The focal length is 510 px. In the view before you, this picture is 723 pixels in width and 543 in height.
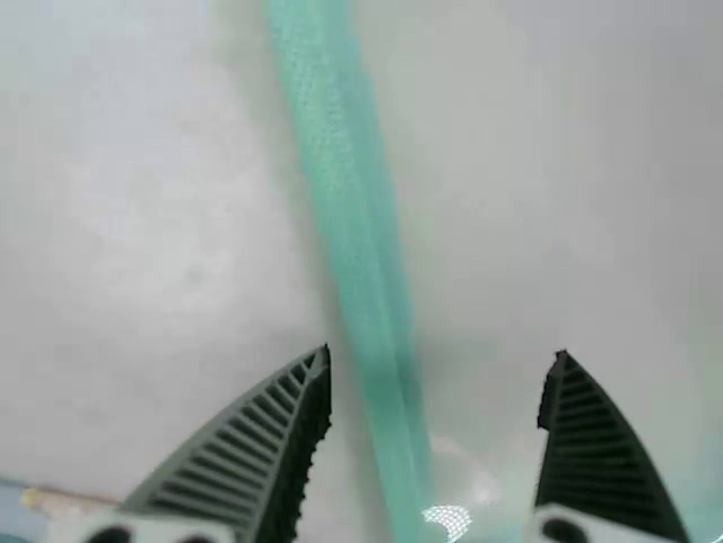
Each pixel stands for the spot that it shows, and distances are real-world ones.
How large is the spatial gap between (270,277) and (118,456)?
0.244 ft

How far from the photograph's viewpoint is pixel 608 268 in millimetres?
130

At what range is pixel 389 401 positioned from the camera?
14.8cm

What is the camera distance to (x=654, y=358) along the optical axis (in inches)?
5.84

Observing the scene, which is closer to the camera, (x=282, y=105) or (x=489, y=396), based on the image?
(x=282, y=105)

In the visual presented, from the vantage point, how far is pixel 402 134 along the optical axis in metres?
0.11

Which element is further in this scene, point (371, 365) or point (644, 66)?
point (371, 365)

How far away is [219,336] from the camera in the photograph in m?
0.13

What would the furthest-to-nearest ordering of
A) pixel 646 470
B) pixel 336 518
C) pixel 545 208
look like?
pixel 336 518 → pixel 545 208 → pixel 646 470

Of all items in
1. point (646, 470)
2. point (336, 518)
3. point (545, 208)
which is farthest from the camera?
point (336, 518)

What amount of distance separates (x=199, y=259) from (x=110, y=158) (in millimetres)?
28

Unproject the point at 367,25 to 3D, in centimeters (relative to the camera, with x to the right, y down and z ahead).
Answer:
(0.1, -4.8, 9.8)

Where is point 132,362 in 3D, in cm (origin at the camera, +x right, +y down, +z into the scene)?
(-5.9, 2.3, 13.0)

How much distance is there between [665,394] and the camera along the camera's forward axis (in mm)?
157

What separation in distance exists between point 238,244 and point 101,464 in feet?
0.27

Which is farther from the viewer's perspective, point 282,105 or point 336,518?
point 336,518

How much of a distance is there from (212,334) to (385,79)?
73 mm

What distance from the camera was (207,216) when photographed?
0.368 feet

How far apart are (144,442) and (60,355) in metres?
0.04

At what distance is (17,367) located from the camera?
128mm

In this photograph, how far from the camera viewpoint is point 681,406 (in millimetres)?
161

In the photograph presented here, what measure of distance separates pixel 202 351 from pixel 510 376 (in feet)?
0.28

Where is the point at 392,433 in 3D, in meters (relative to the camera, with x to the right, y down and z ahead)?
(0.009, 0.049, 0.156)
